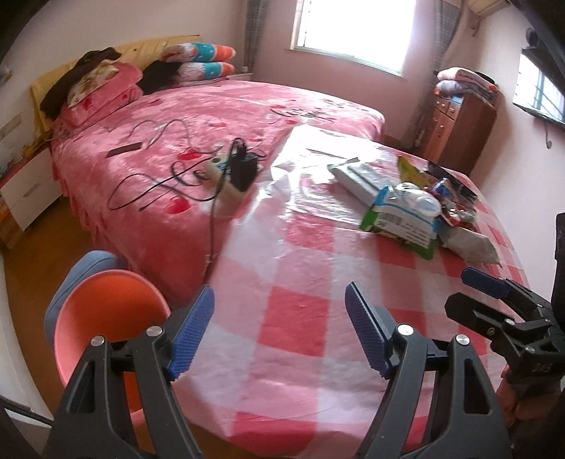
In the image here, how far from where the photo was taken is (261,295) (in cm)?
17.9

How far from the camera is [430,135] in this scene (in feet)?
5.057

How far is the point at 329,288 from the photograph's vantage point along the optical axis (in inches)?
7.81

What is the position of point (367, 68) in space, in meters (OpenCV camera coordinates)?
(1.020, -1.886, 1.840)

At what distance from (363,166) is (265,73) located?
2.905m

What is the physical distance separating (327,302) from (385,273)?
80mm

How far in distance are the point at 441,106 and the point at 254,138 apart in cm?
183.7

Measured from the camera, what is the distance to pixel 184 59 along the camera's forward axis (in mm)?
1309

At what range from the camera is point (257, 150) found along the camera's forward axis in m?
0.593

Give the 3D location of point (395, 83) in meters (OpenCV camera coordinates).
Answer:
(1.332, -1.694, 1.793)

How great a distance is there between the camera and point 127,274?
0.248 metres

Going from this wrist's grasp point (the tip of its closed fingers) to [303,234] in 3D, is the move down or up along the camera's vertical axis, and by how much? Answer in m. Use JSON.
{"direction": "up", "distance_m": 0.030}

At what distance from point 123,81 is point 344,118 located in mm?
1476

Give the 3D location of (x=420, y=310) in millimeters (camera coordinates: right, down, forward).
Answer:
(150, 85, 184)

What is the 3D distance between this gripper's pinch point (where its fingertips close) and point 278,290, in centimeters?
6.2

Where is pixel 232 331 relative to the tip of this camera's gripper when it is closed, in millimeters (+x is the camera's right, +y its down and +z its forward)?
(-35, 40, 17)

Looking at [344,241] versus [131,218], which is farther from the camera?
[131,218]

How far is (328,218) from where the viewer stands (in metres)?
0.269

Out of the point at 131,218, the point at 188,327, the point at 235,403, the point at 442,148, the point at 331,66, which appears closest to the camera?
the point at 188,327

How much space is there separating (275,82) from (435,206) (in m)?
2.969

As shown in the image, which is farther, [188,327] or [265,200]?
[265,200]

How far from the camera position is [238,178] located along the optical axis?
39.7 centimetres

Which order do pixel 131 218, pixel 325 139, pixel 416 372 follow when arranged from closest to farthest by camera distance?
pixel 416 372
pixel 131 218
pixel 325 139

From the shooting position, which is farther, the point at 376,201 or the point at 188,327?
the point at 376,201

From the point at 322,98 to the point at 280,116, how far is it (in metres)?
0.756

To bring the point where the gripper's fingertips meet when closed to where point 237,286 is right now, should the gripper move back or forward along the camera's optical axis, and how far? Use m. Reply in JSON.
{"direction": "forward", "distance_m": 0.040}

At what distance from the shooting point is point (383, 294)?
0.644 ft
